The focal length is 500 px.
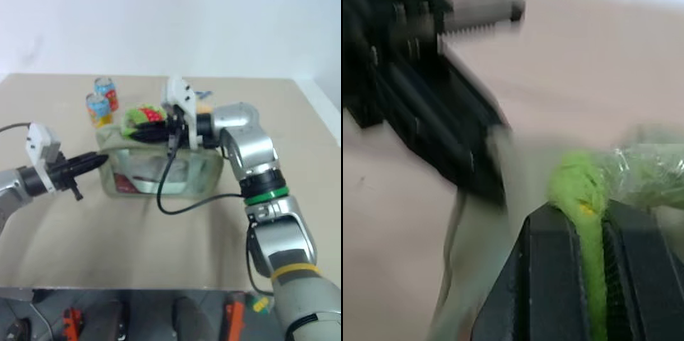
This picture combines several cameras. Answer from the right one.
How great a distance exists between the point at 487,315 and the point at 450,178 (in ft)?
0.34

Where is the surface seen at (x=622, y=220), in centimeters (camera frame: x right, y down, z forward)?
(1.8, 0.8, 8.3)

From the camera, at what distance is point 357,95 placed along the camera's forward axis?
192 mm

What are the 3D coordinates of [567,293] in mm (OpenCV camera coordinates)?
(7, 16, 67)

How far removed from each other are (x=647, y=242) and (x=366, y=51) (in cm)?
13.3

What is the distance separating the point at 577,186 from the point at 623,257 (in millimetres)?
20

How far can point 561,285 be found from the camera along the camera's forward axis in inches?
2.69

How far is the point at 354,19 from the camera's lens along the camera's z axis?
17.2cm

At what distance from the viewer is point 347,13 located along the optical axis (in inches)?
6.83

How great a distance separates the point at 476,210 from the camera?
160 millimetres

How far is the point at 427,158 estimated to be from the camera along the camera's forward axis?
17.1cm

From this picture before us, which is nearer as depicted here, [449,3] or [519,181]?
[519,181]

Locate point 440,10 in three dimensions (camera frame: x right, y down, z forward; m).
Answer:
(-0.027, -0.058, 0.184)

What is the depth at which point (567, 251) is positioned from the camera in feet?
0.24

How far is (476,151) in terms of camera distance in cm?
15.9

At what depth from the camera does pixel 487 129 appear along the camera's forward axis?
0.547 ft

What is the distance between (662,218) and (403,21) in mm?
112

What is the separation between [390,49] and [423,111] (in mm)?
28
